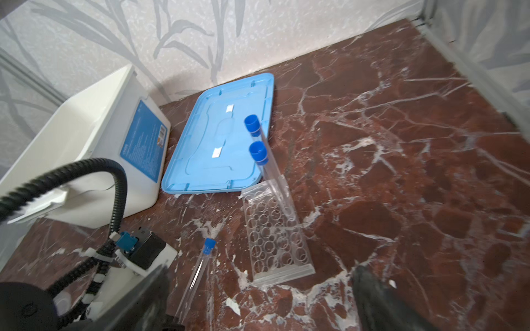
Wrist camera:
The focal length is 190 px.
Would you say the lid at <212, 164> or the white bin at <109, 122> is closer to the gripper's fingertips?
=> the lid
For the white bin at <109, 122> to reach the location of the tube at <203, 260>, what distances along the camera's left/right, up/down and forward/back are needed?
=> right: 0.187 meters, down: 0.224 meters and back: 0.038 meters
